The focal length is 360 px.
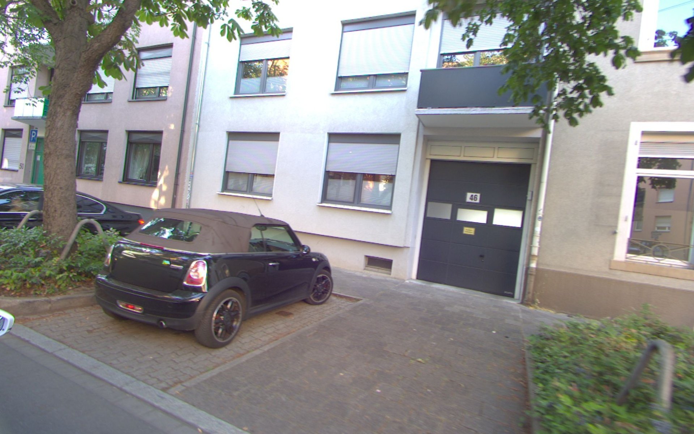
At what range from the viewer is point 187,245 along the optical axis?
3805 mm

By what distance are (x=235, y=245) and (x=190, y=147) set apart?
30.2 ft

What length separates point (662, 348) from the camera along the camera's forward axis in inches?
182

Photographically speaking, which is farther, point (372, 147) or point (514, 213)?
point (372, 147)

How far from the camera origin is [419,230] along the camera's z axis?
9.24 meters

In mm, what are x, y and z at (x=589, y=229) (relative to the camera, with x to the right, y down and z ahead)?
(4883, 53, 7232)

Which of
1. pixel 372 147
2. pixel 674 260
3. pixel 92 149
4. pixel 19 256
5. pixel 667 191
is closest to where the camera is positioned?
pixel 19 256

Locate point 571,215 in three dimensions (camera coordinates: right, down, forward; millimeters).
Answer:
(4612, -225, 7369)

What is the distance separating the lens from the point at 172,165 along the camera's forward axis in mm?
12373

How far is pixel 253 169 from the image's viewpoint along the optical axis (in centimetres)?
1099

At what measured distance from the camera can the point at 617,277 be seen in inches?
276

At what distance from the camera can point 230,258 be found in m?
4.03

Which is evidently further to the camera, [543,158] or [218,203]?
[218,203]

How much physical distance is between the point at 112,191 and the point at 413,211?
38.9 ft

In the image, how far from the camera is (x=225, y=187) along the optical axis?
37.7 ft

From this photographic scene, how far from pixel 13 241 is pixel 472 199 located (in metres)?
8.56

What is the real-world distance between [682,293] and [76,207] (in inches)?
402

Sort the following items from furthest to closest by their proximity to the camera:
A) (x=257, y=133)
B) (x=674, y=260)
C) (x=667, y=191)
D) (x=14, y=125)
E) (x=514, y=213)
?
(x=14, y=125) → (x=667, y=191) → (x=257, y=133) → (x=514, y=213) → (x=674, y=260)

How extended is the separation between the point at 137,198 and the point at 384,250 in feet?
31.6

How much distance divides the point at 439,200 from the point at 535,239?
2.46m

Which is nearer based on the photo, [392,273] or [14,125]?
[392,273]

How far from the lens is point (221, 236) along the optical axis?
4050 mm

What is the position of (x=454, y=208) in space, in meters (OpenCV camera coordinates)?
(2.68, -0.44, 8.99)
